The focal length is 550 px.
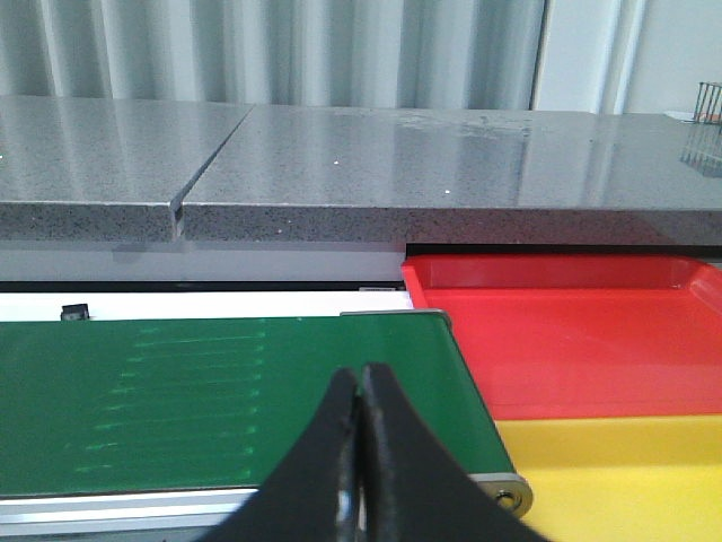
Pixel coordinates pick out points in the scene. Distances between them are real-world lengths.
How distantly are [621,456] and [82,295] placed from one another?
48.2 centimetres

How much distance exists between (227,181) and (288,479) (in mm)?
538

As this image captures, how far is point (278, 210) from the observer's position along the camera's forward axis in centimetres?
52.3

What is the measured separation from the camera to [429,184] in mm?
601

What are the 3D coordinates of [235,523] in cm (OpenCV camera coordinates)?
(-1.4, 3.0, 6.4)

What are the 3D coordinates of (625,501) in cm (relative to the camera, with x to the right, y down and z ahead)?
(15.7, 14.3, 32.9)

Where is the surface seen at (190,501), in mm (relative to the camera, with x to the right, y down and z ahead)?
(-73, 107, 245)

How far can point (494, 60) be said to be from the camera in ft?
3.68

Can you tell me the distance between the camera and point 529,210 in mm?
540

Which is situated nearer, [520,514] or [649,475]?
[520,514]

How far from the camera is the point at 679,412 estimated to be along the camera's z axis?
1.174 feet

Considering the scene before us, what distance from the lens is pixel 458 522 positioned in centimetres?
6.3

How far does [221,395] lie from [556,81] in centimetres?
102.2

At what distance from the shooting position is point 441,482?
7.2cm

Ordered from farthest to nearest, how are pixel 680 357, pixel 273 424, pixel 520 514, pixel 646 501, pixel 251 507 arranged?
pixel 680 357
pixel 646 501
pixel 273 424
pixel 520 514
pixel 251 507

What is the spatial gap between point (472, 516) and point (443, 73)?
3.693ft

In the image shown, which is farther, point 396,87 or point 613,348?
point 396,87

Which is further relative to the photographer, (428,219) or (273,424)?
(428,219)

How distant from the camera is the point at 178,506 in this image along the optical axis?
0.24 m

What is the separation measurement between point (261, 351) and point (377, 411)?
26.2 cm

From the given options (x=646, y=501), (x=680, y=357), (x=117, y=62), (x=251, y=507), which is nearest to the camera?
(x=251, y=507)

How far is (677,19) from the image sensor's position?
41.88 inches

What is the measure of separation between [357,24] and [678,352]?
85.2 centimetres
